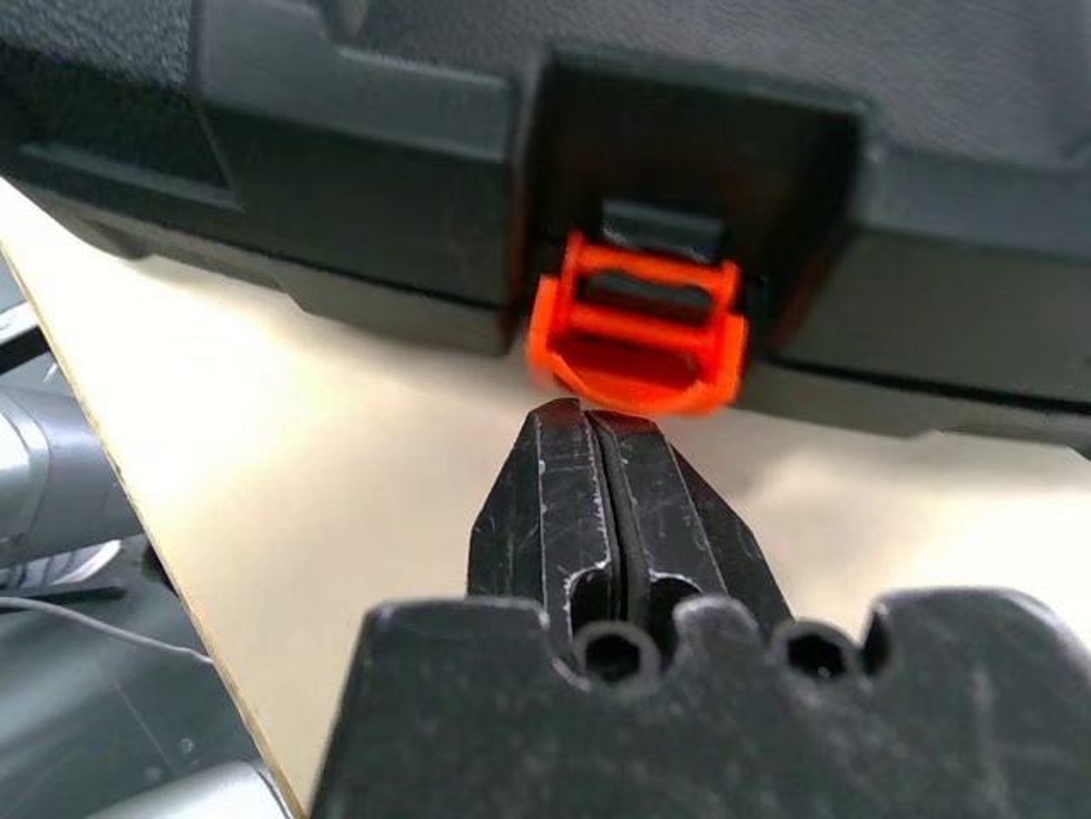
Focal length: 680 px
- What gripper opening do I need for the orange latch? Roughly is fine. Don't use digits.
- Three centimetres
